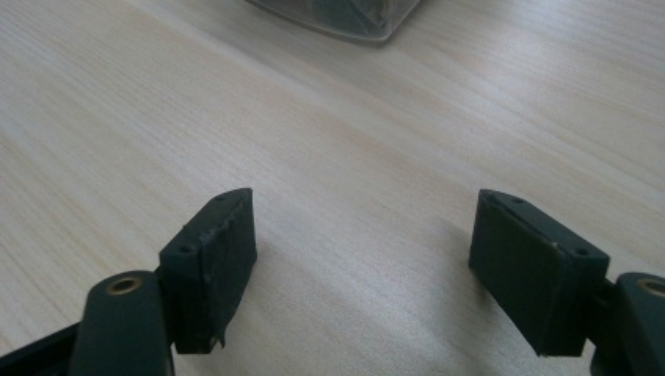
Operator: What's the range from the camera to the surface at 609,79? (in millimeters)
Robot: 145mm
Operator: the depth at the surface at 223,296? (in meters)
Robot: 0.069m
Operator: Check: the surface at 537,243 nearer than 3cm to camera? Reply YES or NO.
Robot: NO
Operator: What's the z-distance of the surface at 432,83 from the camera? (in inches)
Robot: 5.7in
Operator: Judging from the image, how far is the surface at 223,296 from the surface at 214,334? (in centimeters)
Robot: 0.7cm
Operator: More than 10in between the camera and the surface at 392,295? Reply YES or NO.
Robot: NO
